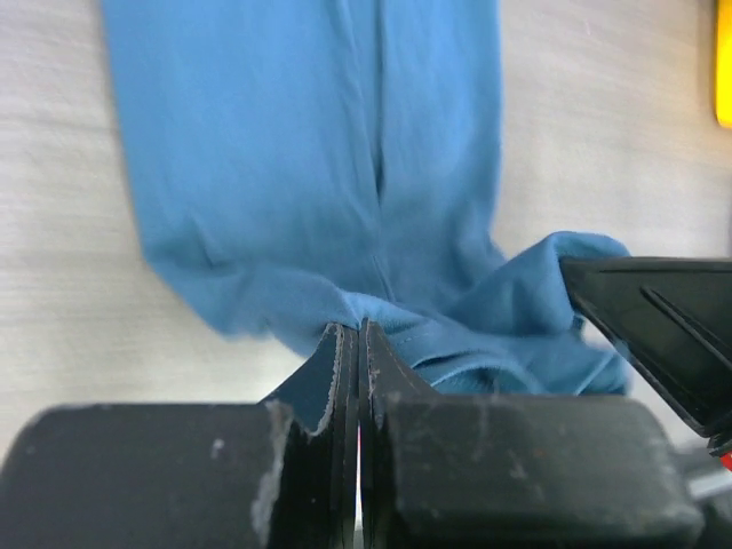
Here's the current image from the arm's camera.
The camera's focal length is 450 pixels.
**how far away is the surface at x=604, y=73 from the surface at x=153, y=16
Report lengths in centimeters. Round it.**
35 centimeters

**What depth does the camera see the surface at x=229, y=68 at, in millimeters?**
246 millimeters

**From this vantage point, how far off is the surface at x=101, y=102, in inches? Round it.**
9 inches

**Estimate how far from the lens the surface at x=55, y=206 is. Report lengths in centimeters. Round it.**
21 centimeters

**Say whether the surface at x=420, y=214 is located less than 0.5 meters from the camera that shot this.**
Yes

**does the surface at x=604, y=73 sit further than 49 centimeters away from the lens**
No

